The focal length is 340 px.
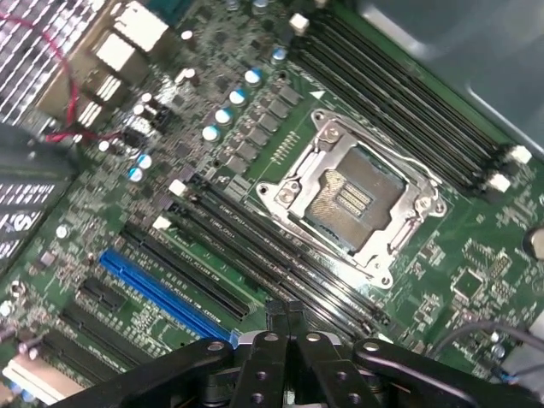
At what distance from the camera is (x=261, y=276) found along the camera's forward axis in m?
0.206

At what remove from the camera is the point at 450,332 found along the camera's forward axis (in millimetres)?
200

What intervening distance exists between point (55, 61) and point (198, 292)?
143 millimetres

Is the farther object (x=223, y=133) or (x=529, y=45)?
(x=223, y=133)

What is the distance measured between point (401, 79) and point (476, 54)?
40mm

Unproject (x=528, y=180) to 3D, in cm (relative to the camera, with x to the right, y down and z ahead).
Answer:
(16.2, -1.5, 21.1)

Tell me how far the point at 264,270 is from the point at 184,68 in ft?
0.426

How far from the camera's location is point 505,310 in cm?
21.3

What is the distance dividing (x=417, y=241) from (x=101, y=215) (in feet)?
0.640

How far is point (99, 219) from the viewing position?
20.3 centimetres

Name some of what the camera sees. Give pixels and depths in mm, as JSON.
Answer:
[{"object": "bare socket", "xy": [349, 198], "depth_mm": 206}]

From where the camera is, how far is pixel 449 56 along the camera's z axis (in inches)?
7.50

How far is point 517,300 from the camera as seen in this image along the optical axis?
0.698 feet

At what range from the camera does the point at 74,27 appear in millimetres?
157

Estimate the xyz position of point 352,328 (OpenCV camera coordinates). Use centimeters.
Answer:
(5.0, 7.7, 20.8)

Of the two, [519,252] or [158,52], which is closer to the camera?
[158,52]

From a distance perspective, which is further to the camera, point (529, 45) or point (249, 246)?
point (249, 246)

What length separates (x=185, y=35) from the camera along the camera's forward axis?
0.190m
